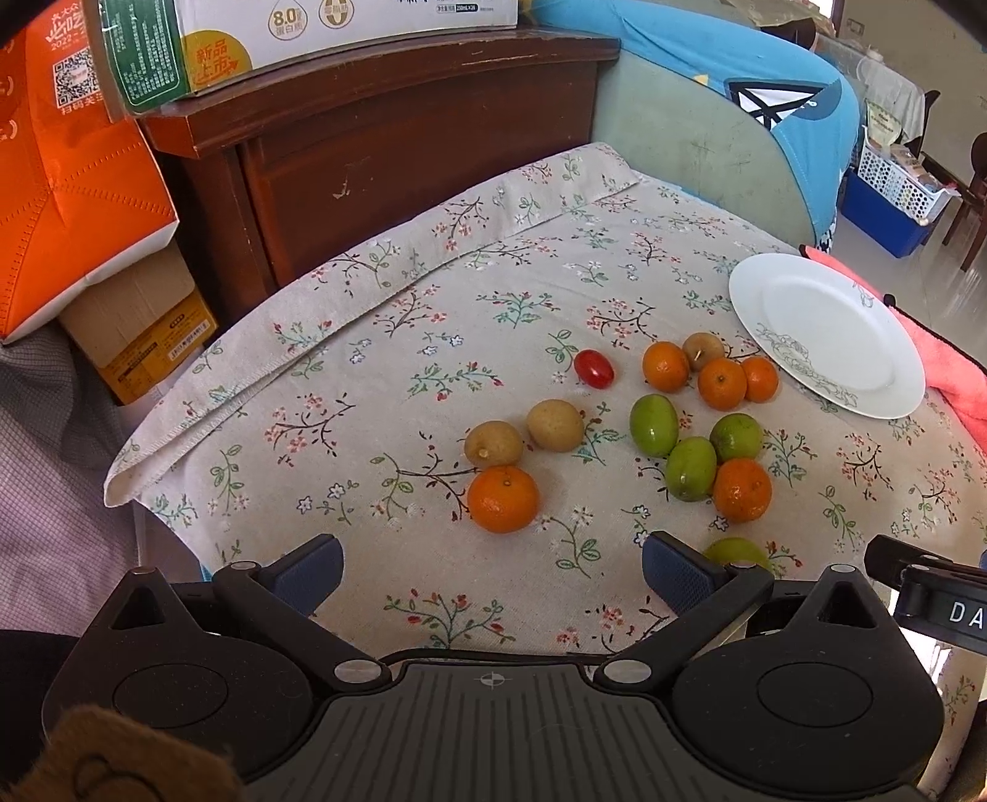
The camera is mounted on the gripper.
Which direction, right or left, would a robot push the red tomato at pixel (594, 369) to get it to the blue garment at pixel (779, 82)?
right

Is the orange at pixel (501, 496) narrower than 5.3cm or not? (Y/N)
Y

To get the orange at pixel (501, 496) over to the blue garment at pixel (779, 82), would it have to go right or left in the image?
right

